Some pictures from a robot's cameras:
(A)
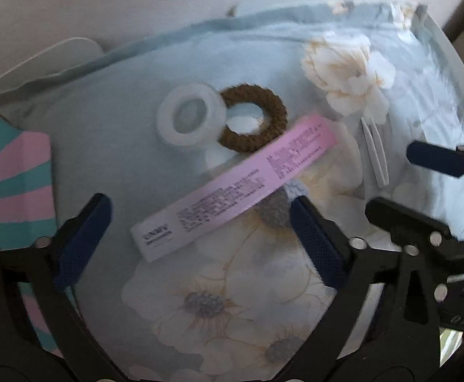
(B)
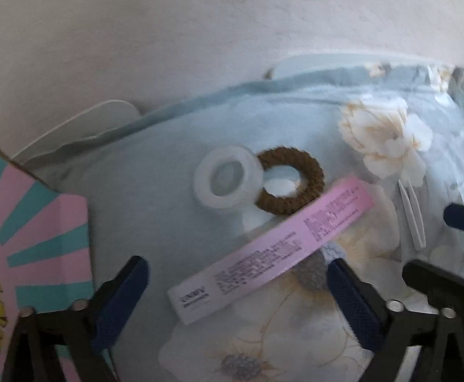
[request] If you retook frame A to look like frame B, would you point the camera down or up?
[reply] Up.
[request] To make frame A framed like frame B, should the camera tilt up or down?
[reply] Up.
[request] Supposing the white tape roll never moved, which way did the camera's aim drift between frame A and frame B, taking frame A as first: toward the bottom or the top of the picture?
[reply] The top.
